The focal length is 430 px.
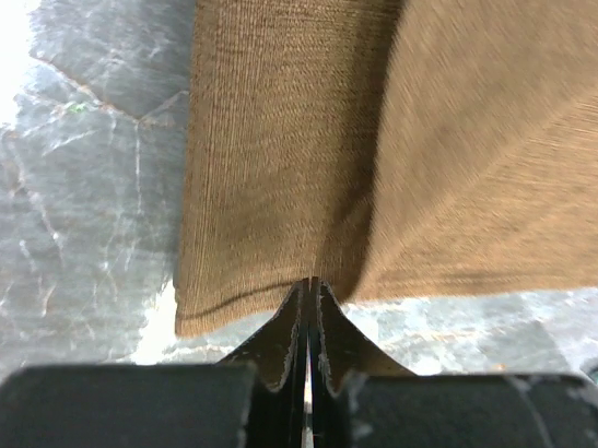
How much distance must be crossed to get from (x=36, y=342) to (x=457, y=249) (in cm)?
17.5

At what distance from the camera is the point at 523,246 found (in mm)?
206

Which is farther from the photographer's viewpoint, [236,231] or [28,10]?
[236,231]

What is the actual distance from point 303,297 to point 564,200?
0.147m

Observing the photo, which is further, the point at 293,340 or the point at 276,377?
the point at 293,340

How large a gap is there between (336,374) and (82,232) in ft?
0.337

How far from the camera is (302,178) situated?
14.9cm

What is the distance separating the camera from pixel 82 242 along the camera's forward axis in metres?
0.140

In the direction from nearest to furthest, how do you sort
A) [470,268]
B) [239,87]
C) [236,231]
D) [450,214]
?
1. [239,87]
2. [236,231]
3. [450,214]
4. [470,268]

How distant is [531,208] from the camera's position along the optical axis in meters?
0.193

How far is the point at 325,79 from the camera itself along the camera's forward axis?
134 millimetres

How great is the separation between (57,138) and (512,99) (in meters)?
0.155

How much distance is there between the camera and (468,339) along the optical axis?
246 mm

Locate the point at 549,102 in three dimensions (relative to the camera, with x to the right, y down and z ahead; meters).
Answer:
(0.099, -0.048, 0.165)

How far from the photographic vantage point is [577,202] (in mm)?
201

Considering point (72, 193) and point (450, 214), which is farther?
point (450, 214)

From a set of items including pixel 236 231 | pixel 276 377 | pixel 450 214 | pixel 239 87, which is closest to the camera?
pixel 276 377

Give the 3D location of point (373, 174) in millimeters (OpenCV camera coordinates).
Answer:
(28, -18, 160)

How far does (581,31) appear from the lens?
6.06 inches

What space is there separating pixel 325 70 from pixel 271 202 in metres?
0.047

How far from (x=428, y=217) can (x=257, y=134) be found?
83 mm

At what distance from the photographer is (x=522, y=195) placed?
0.187 m

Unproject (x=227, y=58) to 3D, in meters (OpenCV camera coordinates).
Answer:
(-0.019, -0.045, 0.119)
